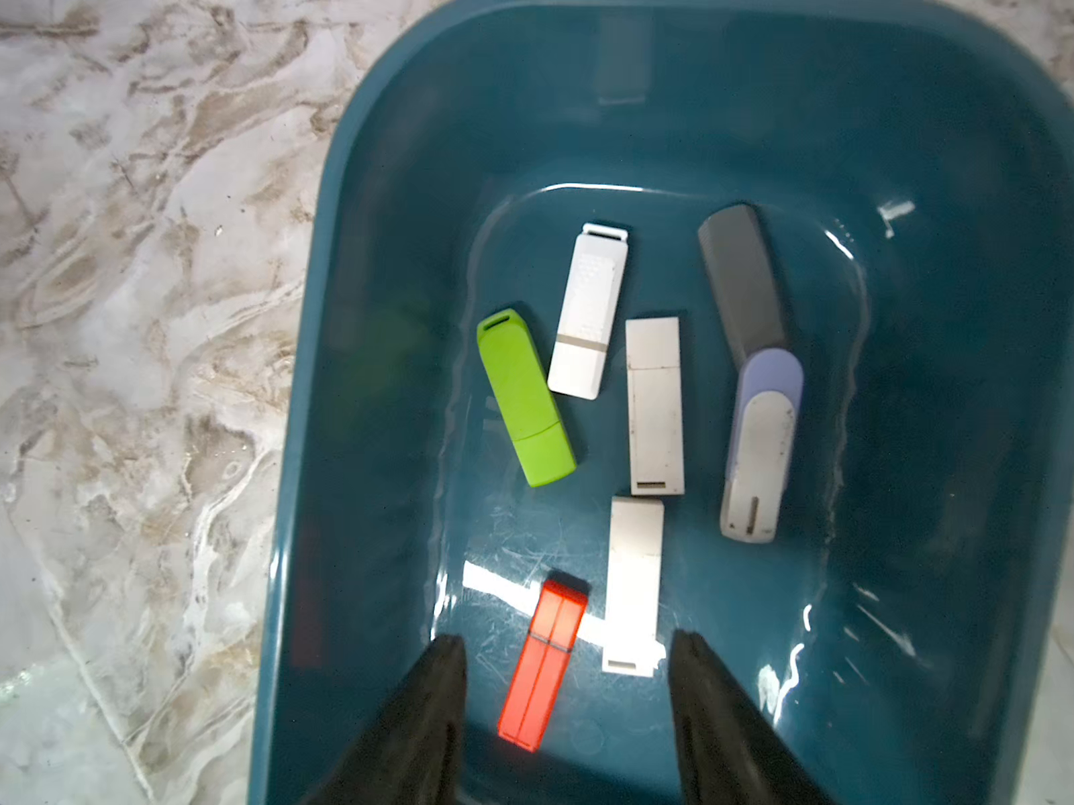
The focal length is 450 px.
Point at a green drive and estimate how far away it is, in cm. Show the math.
Location: (527, 396)
Edges: (498, 406), (548, 389)
Apparent size = sqrt((548 - 498)^2 + (406 - 389)^2) = 53 px
True size: about 1.8 cm
Depth = focal length * true size / apparent size = 450 * 1.8 / 53 = 15.3 cm
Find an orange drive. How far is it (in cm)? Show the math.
Location: (541, 669)
Edges: (517, 745), (567, 585)
Apparent size = sqrt((567 - 517)^2 + (745 - 585)^2) = 168 px
True size: about 5.8 cm
Depth = focal length * true size / apparent size = 450 * 5.8 / 168 = 15.5 cm
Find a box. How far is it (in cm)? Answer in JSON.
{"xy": [982, 349], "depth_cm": 10.4}
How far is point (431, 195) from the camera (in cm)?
13.5
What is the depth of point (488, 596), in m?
0.17
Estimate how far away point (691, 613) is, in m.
0.16
